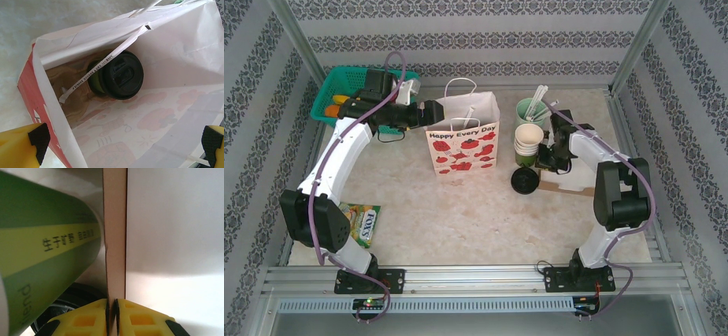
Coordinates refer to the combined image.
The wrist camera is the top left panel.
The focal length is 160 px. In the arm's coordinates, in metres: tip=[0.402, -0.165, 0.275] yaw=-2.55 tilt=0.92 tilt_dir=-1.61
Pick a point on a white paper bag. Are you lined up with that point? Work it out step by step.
White paper bag: at (190, 58)
Spot straight below the gripper: (41, 119)
Error right in the image ~ 0.156 m
Error up in the image ~ 0.094 m
Image right, in the arm's axes = (cos(yaw), sin(yaw)) = (cos(-2.55), sin(-2.55)) = (-0.830, -0.558)
Image up, in the arm's axes = (-sin(yaw), cos(yaw)) = (0.558, -0.830)
Move = error right * image right + error up * image up = 0.156 * (-0.830, -0.558) + 0.094 * (0.558, -0.830) = (-0.077, -0.165) m
New position = tip + move = (0.402, -0.165) + (-0.077, -0.165) = (0.325, -0.330) m
Distance to move = sqrt((-0.077)**2 + (-0.165)**2) = 0.182 m
Lined up (within 0.02 m)? 0.182 >= 0.02, so no
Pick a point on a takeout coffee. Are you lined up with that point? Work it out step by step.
Takeout coffee: at (119, 76)
Spot straight below the gripper: (41, 119)
Error right in the image ~ 0.087 m
Error up in the image ~ 0.072 m
Image right, in the arm's axes = (cos(yaw), sin(yaw)) = (cos(-2.55), sin(-2.55)) = (-0.830, -0.558)
Image up, in the arm's axes = (-sin(yaw), cos(yaw)) = (0.558, -0.830)
Move = error right * image right + error up * image up = 0.087 * (-0.830, -0.558) + 0.072 * (0.558, -0.830) = (-0.032, -0.108) m
New position = tip + move = (0.402, -0.165) + (-0.032, -0.108) = (0.370, -0.273) m
Distance to move = sqrt((-0.032)**2 + (-0.108)**2) = 0.113 m
Lined up (within 0.02 m)? 0.113 >= 0.02, so no
